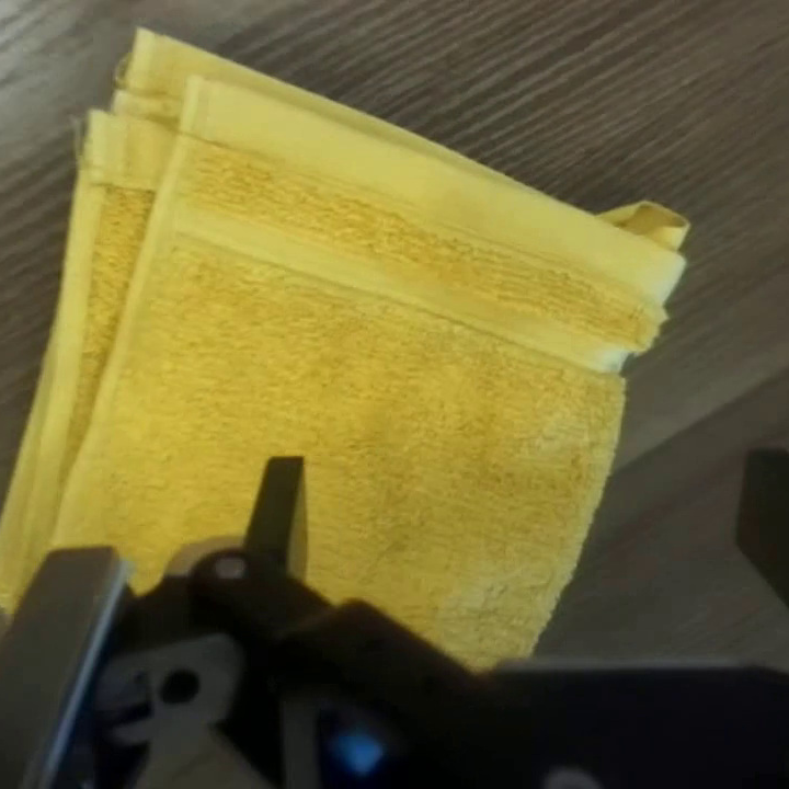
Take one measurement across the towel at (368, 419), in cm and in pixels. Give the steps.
Real span ≈ 16.5 cm
Edge pixels: (56, 313), (598, 497)
Span in the image = √((598 − 56)² + (497 − 313)²) = 572 px
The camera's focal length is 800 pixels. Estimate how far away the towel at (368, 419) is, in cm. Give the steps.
Depth = focal length × real span ÷ span in the image = 800 × 16.5 ÷ 572 = 23.1 cm
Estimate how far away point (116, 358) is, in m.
0.22
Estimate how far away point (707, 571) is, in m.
0.29
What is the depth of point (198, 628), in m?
0.11
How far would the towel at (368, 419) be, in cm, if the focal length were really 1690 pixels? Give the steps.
Depth = focal length × real span ÷ span in the image = 1690 × 16.5 ÷ 572 = 48.8 cm
